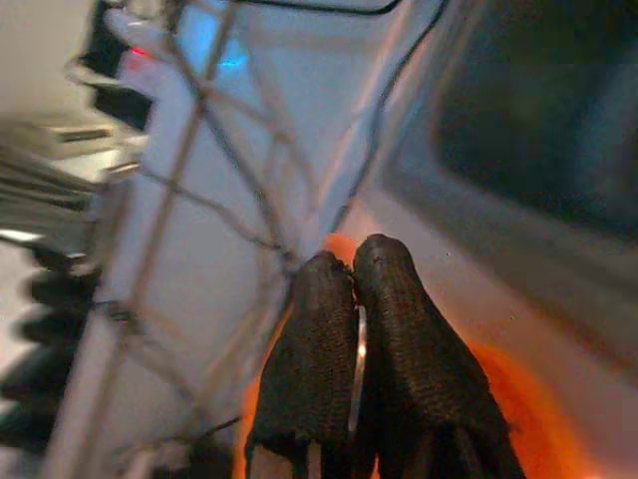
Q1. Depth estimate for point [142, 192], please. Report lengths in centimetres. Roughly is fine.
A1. 43 centimetres

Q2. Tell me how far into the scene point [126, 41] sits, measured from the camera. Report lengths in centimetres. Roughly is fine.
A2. 42 centimetres

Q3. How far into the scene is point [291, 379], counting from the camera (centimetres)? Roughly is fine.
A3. 6 centimetres

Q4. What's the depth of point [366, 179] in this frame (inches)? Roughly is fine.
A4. 18 inches

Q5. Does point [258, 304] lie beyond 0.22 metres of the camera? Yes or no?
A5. yes

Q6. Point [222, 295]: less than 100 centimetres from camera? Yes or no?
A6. yes

